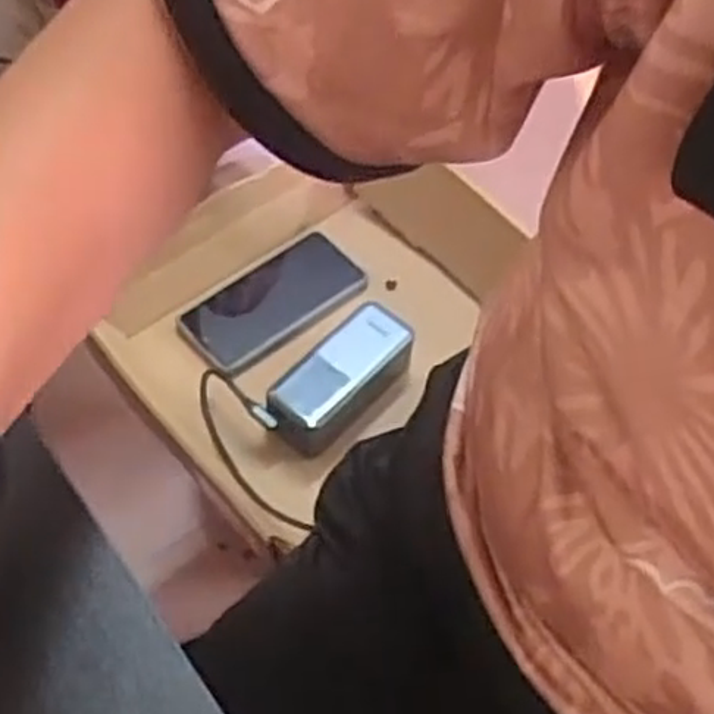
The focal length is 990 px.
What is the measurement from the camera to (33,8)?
3.599 feet

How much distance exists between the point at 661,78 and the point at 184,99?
15.3 cm

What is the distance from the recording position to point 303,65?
0.29 m

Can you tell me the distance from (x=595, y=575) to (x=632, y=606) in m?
0.01

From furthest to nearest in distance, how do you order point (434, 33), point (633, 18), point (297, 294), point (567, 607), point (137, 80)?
point (297, 294) → point (567, 607) → point (137, 80) → point (434, 33) → point (633, 18)

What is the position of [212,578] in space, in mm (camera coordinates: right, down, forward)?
(-162, 248, 1103)

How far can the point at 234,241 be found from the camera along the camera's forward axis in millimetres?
882

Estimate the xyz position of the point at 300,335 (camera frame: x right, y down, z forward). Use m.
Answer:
(-0.050, -0.019, 0.874)

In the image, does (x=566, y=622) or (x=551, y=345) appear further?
(x=566, y=622)

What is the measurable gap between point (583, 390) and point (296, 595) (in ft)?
0.84

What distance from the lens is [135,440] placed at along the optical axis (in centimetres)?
108.1

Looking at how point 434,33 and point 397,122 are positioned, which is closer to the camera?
point 434,33

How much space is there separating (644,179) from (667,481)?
87 millimetres

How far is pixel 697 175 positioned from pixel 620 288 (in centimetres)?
4.9

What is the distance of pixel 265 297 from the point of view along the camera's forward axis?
0.90 m

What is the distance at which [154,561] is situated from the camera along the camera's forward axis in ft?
3.55

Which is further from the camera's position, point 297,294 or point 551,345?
point 297,294

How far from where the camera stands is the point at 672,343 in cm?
26.5

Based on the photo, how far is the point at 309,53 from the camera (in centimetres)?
28.7

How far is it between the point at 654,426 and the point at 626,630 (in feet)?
0.30

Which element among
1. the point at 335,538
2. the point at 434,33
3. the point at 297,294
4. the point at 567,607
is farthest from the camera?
the point at 297,294

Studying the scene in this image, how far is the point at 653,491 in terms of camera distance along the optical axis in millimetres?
284

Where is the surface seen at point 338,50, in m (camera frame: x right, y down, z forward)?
(-0.005, -0.086, 0.282)
